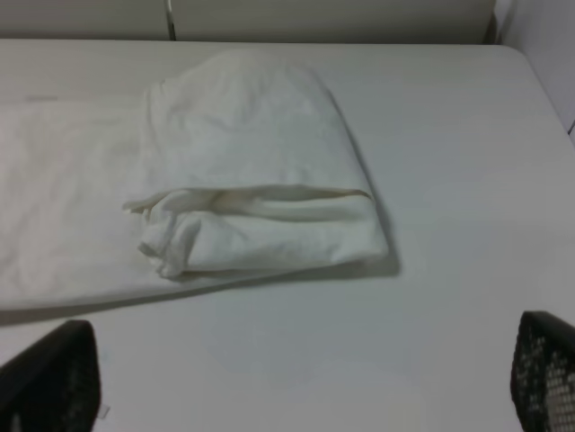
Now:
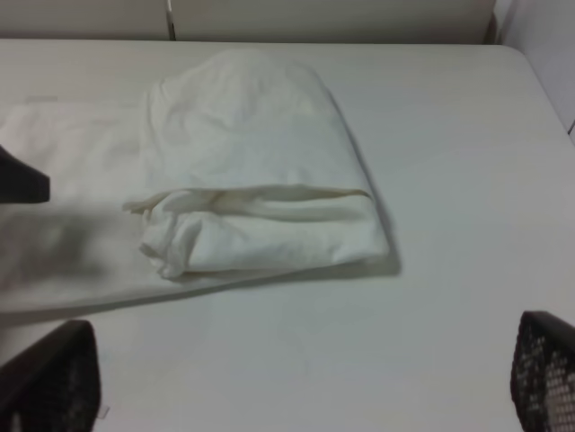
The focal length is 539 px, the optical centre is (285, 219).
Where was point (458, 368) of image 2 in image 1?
[458, 368]
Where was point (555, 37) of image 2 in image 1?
[555, 38]
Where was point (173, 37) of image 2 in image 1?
[173, 37]
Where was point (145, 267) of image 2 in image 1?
[144, 266]
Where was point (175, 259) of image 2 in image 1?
[174, 258]
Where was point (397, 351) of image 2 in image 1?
[397, 351]
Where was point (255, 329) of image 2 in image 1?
[254, 329]
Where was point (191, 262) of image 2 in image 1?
[190, 261]
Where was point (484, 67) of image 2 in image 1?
[484, 67]
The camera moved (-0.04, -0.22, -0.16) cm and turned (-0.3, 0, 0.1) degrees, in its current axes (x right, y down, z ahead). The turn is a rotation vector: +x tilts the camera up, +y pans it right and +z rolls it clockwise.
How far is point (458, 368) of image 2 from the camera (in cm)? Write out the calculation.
Same point in image 1: (458, 368)
Lens distortion: small
Corrected for the turn = (458, 368) rotated by (0.3, 0, -0.1) degrees = (458, 365)
Shift in y = 365 - 368 = -3 px, too small to triangulate
Estimated depth ≈ 38.5 cm
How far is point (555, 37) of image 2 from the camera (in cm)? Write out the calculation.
Same point in image 1: (555, 38)
Lens distortion: small
Corrected for the turn = (555, 38) rotated by (0.3, 0, -0.1) degrees = (555, 34)
Shift in y = 34 - 37 = -3 px, too small to triangulate
Estimated depth ≈ 57.2 cm
